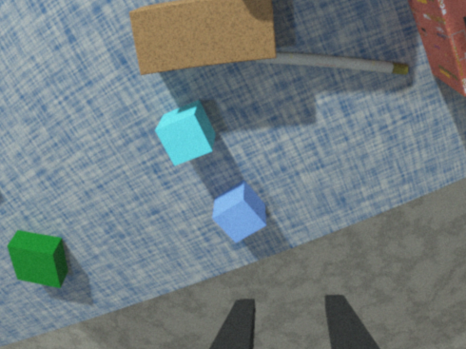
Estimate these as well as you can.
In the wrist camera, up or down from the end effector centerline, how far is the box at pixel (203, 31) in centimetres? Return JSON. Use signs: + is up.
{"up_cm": 9.1}
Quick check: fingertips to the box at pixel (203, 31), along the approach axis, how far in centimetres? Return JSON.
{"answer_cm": 16.2}
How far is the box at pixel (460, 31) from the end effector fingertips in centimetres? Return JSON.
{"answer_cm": 21.2}
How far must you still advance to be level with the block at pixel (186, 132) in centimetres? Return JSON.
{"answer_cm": 18.1}
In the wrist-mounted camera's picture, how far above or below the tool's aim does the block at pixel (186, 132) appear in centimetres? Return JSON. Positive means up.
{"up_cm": 1.8}
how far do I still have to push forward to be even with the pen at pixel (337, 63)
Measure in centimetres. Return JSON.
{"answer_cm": 20.2}
